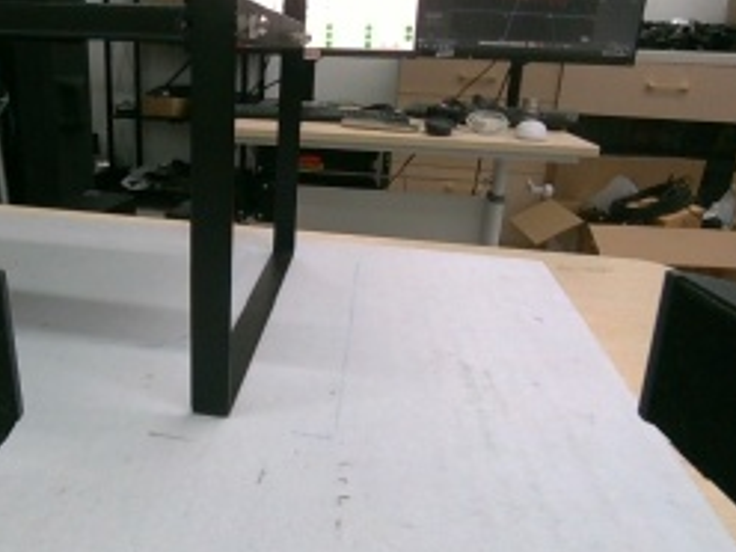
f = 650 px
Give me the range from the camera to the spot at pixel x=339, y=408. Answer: 0.26 m from the camera.
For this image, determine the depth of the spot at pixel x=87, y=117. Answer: About 2.45 m from the camera.
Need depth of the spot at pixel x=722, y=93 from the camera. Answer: About 2.35 m from the camera.
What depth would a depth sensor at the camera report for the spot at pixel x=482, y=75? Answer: The depth is 2.44 m.
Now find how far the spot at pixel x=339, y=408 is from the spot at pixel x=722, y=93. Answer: About 2.50 m.
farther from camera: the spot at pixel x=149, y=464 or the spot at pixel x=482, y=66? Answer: the spot at pixel x=482, y=66
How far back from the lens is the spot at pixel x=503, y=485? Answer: Roughly 0.23 m.
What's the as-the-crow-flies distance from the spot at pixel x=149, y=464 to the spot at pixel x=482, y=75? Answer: My estimate is 2.42 m.
